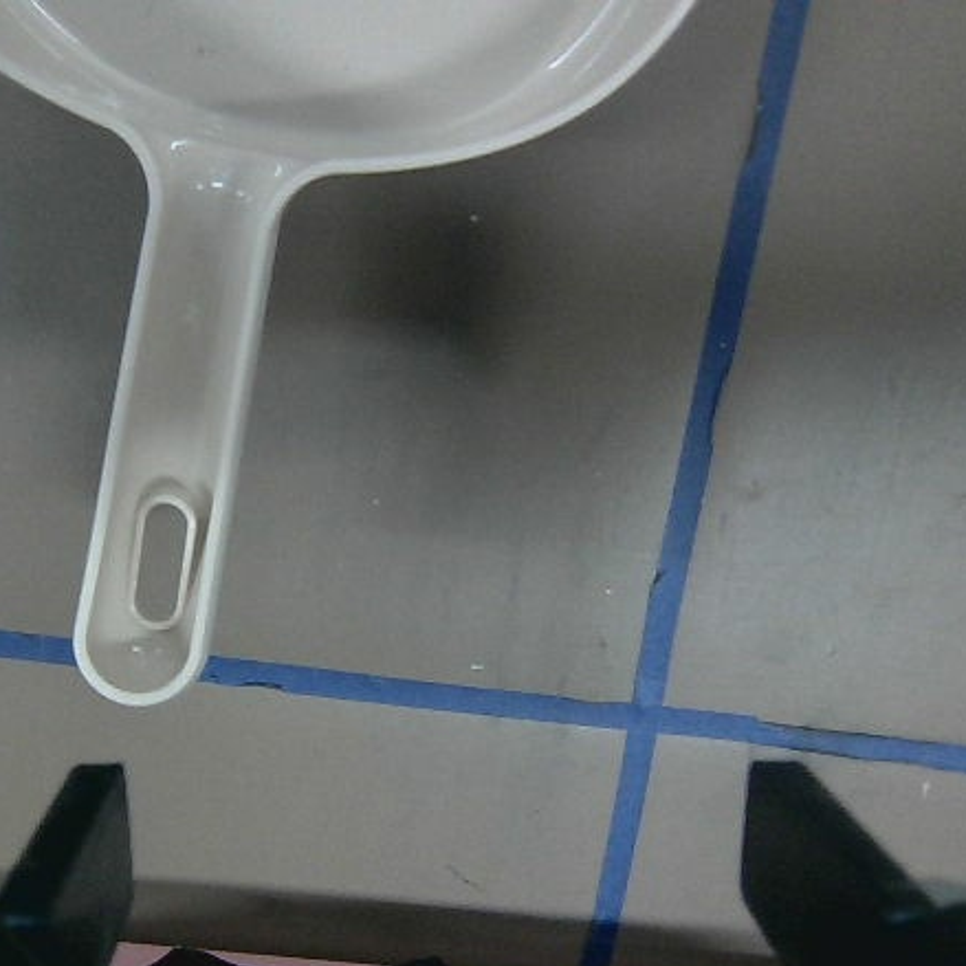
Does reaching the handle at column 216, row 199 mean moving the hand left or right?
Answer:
left
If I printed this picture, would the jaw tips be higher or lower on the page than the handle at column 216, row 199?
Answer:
lower
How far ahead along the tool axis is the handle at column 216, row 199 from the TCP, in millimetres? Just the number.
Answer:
106
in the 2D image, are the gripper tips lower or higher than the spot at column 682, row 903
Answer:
higher
